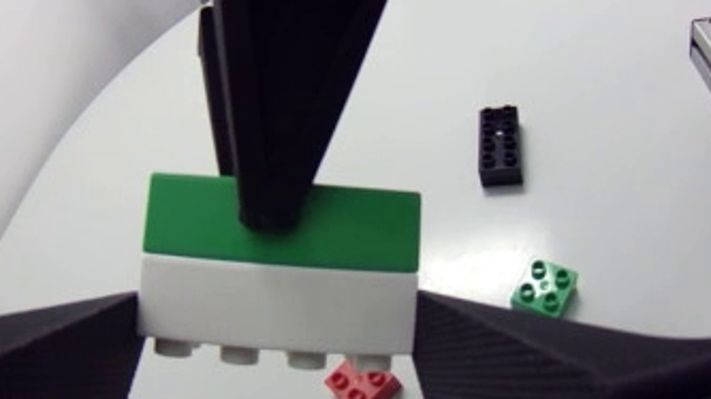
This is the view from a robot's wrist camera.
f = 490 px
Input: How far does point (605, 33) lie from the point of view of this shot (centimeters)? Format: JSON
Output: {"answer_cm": 40.0}
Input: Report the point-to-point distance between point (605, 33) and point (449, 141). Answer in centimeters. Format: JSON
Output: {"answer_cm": 19.8}
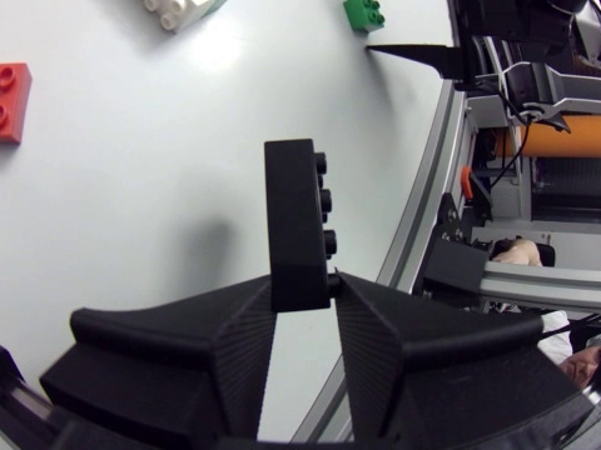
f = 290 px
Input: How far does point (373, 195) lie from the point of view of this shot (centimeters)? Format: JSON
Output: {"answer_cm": 24.6}
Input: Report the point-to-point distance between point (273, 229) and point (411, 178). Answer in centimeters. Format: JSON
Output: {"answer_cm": 23.2}
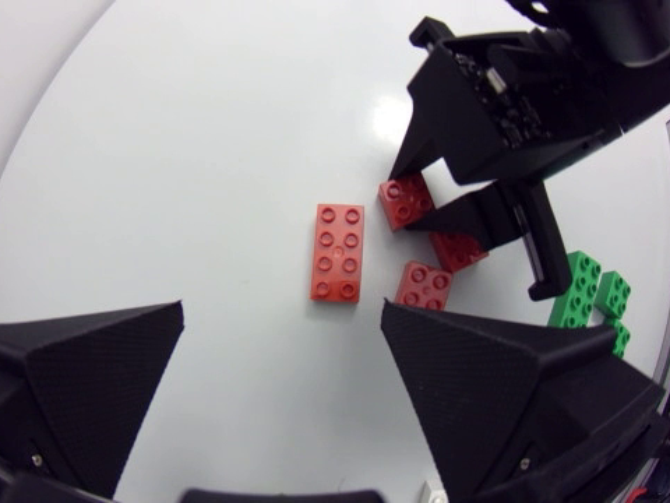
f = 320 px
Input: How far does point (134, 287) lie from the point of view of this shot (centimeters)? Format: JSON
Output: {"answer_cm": 22.2}
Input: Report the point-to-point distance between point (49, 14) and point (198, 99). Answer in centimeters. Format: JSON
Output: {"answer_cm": 32.7}
